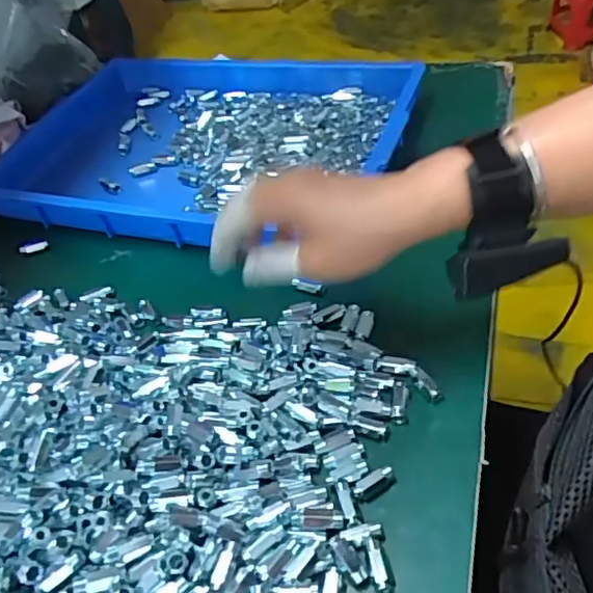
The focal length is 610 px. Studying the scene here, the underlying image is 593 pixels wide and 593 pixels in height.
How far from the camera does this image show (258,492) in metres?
0.38

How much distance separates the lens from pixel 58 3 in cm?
79.5

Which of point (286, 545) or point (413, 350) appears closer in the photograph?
point (286, 545)

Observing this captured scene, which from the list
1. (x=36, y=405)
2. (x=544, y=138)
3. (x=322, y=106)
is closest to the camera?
(x=544, y=138)

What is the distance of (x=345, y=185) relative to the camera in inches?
14.22

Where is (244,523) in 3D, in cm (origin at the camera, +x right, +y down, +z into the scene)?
(-3.0, 13.4, 36.6)

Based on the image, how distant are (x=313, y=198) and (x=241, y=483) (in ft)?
0.59

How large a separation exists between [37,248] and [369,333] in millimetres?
354

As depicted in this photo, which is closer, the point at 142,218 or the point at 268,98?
the point at 142,218

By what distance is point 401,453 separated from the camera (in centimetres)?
39.8

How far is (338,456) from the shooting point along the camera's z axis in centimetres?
40.0

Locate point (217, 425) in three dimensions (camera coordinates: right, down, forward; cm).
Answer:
(-5.3, 8.7, 42.0)

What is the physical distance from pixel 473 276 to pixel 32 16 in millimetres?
708

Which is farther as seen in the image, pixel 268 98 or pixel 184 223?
pixel 268 98

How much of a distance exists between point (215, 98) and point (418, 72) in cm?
25.7

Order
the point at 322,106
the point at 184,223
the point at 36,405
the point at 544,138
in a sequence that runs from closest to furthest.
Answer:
the point at 544,138 → the point at 36,405 → the point at 184,223 → the point at 322,106

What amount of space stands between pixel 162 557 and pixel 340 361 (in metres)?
0.17

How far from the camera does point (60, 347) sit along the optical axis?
1.582ft

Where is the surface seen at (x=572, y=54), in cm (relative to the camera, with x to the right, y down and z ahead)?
(112.4, -98.5, 244.2)

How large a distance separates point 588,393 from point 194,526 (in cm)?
23.7

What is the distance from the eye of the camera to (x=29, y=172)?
2.137 feet

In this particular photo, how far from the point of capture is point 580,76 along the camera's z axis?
2315 millimetres

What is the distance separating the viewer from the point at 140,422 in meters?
0.42
